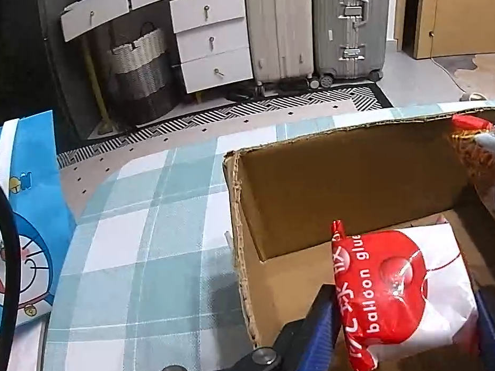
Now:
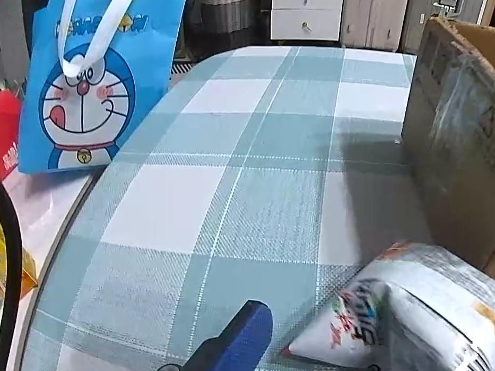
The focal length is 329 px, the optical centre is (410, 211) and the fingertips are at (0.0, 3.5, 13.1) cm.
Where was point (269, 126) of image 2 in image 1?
[149, 279]
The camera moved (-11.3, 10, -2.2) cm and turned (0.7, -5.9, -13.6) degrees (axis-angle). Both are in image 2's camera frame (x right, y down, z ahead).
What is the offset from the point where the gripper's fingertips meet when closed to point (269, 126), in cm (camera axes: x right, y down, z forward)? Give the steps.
In image 1: (149, 279)
Lens distortion: too large to triangulate
Depth ~ 31.1 cm
Right of the camera ~ -14.6 cm
Down from the camera ~ -8.8 cm
From the fingertips = (right, down, depth) - fingertips = (-14.6, -8.8, 31.1) - (0.0, 3.5, 13.1) = (-14.6, -12.3, 18.0) cm
Between the fingers? no
